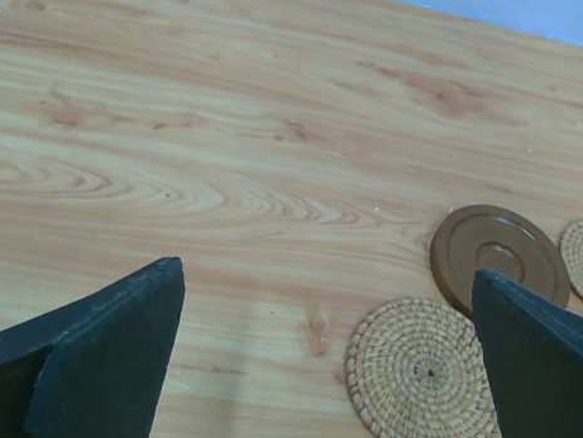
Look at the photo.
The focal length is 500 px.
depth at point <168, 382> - 30 centimetres
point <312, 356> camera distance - 32 centimetres
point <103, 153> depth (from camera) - 38 centimetres
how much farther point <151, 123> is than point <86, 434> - 31 centimetres
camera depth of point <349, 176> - 40 centimetres
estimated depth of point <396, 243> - 38 centimetres
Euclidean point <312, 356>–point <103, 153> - 22 centimetres
